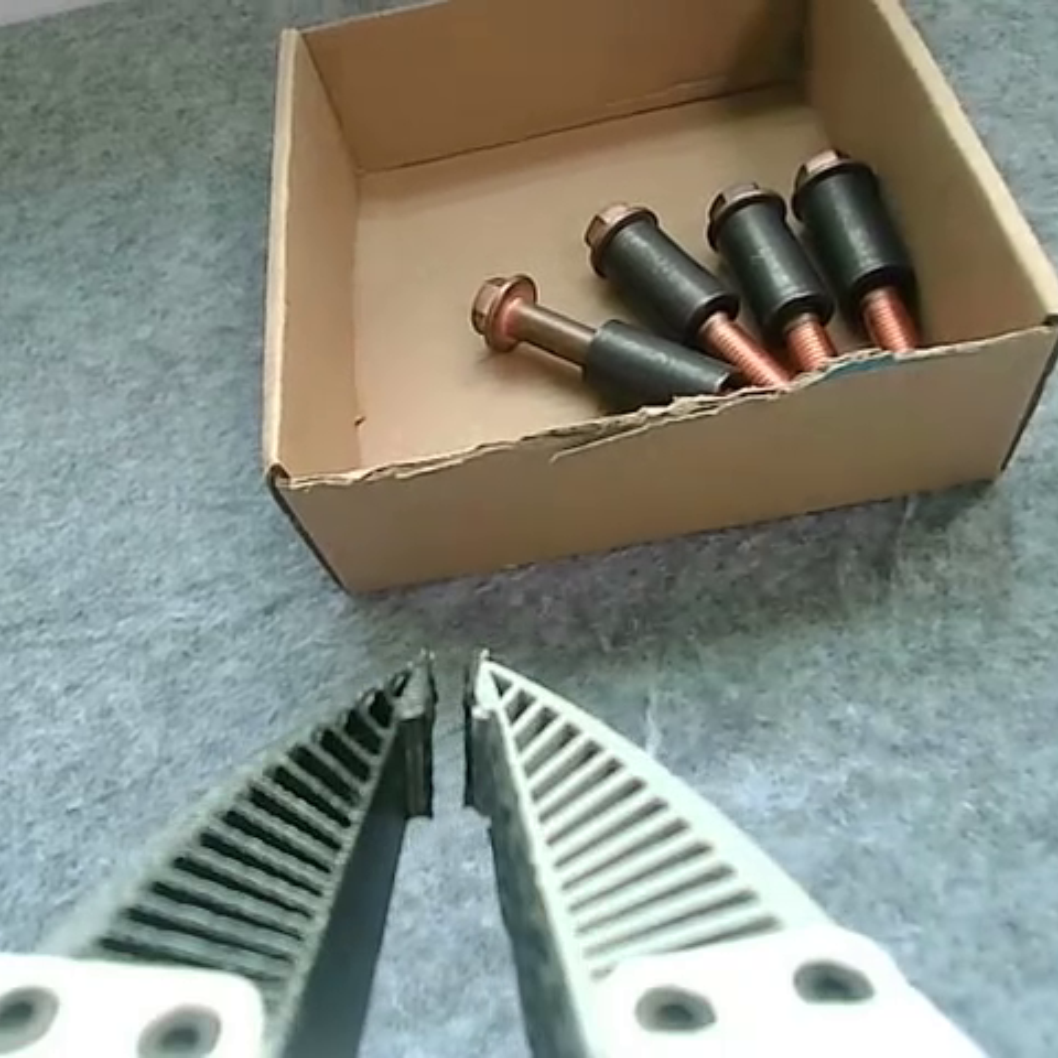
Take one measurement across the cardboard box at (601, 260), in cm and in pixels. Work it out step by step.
True size ≈ 15.0 cm
Endpoints: (267, 321), (1004, 188)
Size in the image = √((1004 − 267)² + (321 − 188)²) = 749 px
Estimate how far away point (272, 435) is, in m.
0.194
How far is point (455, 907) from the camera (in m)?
0.192
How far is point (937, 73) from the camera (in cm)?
21.5
